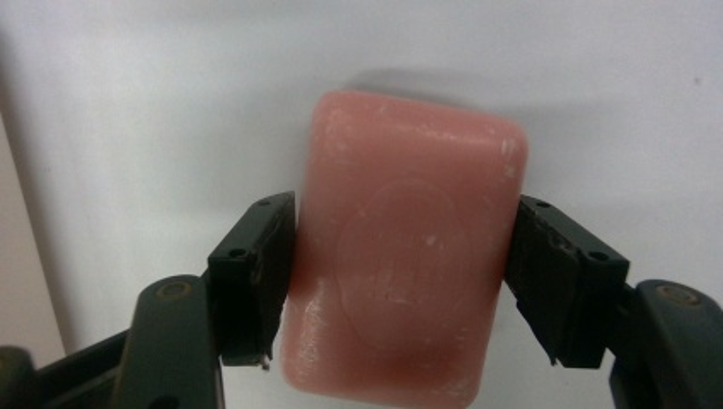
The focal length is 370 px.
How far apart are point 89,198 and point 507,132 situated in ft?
0.398

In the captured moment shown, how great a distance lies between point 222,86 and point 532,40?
9.4 cm

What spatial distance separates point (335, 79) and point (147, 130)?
0.059 metres

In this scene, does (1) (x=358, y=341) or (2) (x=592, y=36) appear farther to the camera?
(2) (x=592, y=36)

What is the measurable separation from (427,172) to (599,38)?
8.0cm

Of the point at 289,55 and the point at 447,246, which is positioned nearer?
the point at 447,246

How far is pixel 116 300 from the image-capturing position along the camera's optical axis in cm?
11.9

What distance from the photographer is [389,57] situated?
0.110 m

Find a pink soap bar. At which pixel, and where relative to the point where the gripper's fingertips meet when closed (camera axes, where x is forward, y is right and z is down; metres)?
(410, 256), offset (-0.035, 0.001, 0.002)

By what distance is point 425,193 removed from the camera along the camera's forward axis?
76 millimetres

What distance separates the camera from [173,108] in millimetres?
111

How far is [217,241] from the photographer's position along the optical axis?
0.383 ft

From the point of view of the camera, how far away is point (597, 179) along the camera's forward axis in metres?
0.116

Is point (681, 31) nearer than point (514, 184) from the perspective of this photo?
No

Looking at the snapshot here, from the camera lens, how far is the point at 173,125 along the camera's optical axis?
111mm

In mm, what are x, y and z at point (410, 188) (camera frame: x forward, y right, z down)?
(76, 10, -4)

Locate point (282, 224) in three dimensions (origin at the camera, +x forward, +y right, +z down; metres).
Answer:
(0.082, -0.017, 0.004)

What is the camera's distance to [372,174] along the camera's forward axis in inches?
2.99
